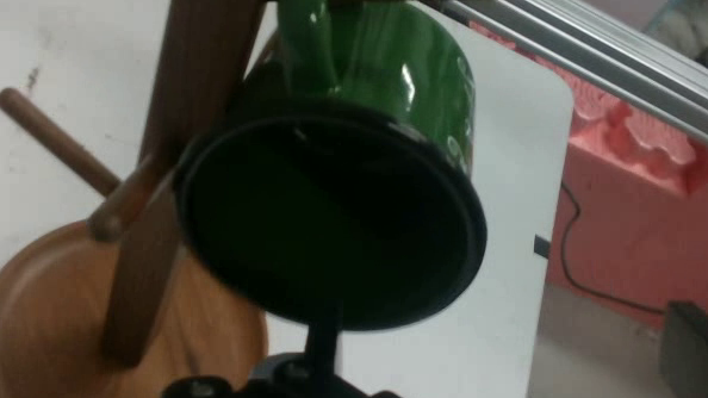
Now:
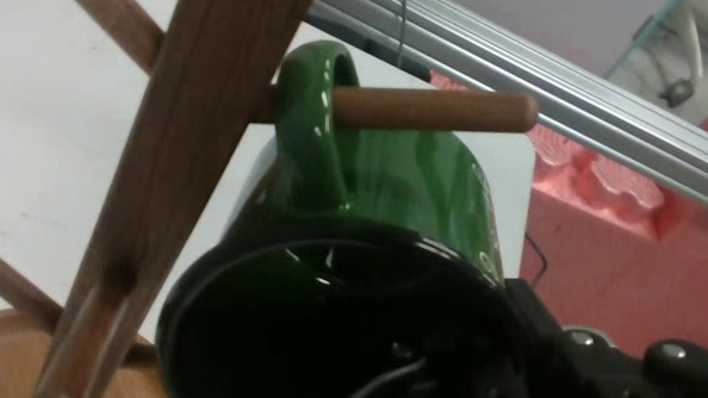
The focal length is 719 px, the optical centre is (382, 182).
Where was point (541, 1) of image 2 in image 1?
out of view
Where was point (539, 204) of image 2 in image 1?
[574, 158]
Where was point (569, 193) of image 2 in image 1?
[602, 148]
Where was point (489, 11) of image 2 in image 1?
out of view
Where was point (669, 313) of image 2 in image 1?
[695, 269]
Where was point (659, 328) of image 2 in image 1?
[686, 283]
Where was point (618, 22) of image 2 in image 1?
out of view
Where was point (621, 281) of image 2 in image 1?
[649, 236]
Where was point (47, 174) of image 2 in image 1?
[122, 101]
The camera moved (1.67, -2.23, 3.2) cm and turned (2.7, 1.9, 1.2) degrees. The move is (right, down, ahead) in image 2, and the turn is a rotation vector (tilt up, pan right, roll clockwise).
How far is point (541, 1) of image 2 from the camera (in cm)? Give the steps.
In image 1: out of view, so can't triangulate
Estimated depth ≈ 99.3 cm
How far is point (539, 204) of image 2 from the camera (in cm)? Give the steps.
In image 1: (574, 158)
Lens distortion: small
With the camera's turn undone = (574, 158) rotated by (-2.7, -1.9, -1.2) degrees = (548, 188)
Disparity in y = 188 − 204 = -16 px
Pixels from centre = 188 − 182 = 6 px
Depth = (focal length × move down − pixels from centre × move ahead) ÷ disparity = (719 × (-2.23) − 6 × 3.2) ÷ (-16) = (-1603.37 − 19.2) ÷ (-16) = -1622.57 ÷ (-16) = 101.4 cm
